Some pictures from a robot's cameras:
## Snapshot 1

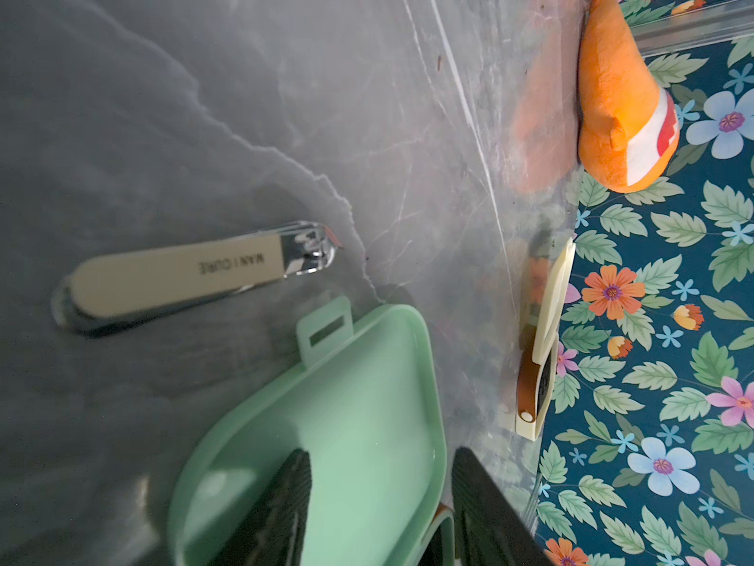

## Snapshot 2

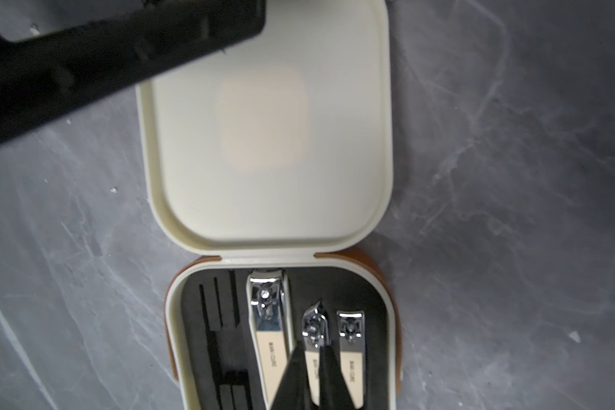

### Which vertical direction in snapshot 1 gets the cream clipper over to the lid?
down

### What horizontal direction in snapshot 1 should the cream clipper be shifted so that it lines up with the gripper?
right

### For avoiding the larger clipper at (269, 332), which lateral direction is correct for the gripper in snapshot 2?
right

